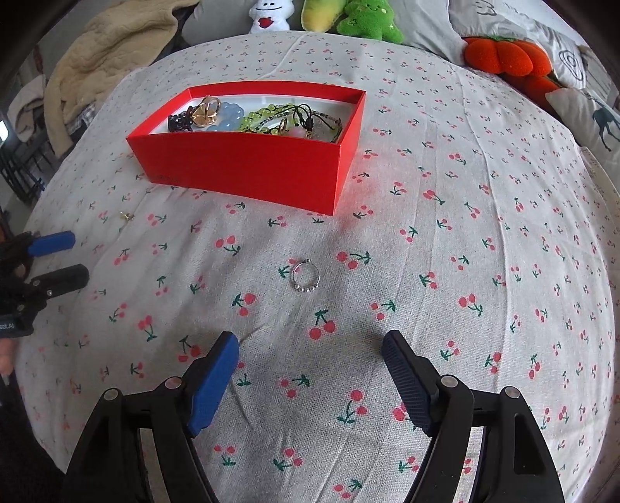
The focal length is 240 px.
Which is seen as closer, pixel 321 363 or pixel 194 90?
pixel 321 363

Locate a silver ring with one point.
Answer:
[305, 276]

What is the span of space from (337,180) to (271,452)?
145 millimetres

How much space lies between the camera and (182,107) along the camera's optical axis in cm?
16.8

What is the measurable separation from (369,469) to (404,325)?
0.078 m

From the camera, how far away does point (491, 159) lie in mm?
185

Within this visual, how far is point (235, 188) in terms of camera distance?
0.156m

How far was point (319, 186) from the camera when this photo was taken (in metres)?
0.134

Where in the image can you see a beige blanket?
[101,58]

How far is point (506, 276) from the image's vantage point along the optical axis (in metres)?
0.129

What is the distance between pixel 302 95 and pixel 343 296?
0.540ft

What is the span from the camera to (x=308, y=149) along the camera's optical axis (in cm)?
11.3

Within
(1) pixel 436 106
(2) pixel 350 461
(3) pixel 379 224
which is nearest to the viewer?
(2) pixel 350 461

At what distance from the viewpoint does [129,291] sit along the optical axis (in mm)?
130

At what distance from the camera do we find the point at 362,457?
3.32 inches

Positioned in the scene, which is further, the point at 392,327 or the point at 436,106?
the point at 436,106

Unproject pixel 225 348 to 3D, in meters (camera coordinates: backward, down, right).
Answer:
(-0.096, 0.033, -0.037)

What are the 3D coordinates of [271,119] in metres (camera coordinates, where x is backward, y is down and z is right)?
(-0.151, -0.114, -0.030)

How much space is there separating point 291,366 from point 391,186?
0.141 meters
